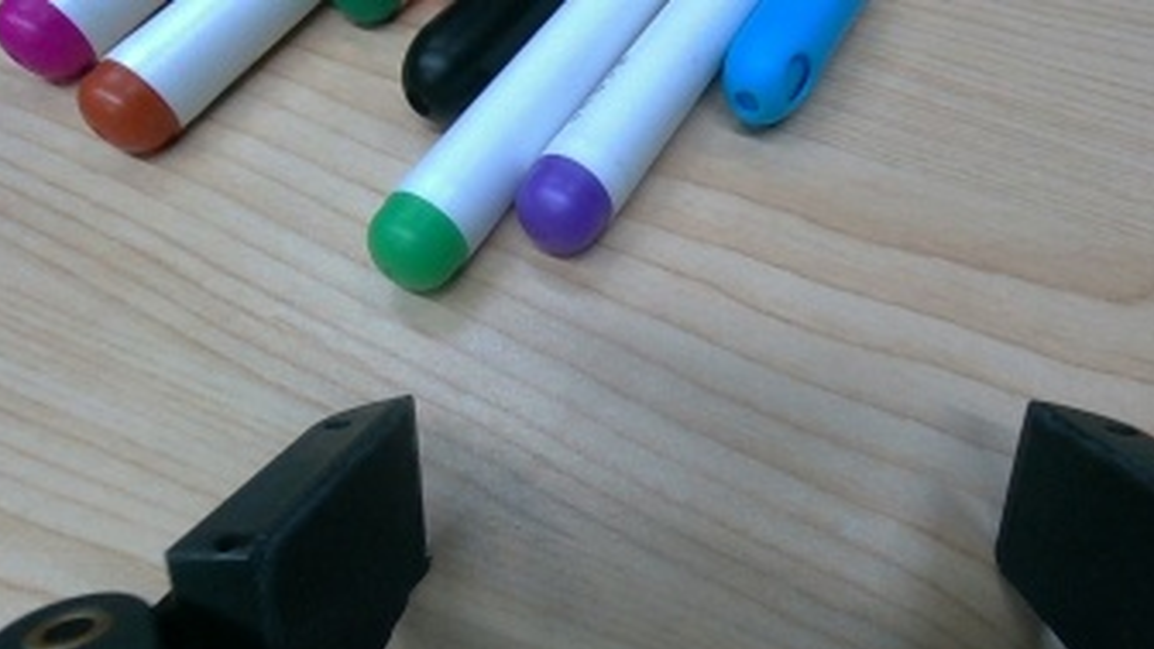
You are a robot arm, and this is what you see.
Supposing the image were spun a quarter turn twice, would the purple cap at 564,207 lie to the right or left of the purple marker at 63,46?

left

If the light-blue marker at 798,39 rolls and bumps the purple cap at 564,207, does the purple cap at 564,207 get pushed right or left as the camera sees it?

left

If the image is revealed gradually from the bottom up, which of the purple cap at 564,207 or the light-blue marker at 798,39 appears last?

the light-blue marker

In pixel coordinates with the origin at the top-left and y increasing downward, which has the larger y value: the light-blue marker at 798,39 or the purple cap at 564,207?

the purple cap

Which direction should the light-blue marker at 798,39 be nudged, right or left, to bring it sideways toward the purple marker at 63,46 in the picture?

left

